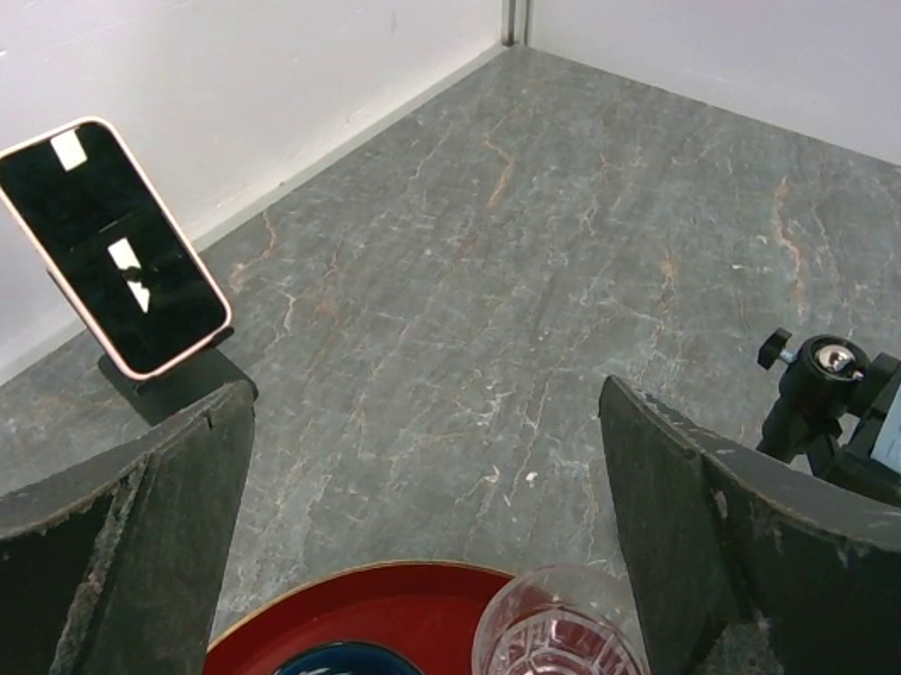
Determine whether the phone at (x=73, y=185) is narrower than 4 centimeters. no
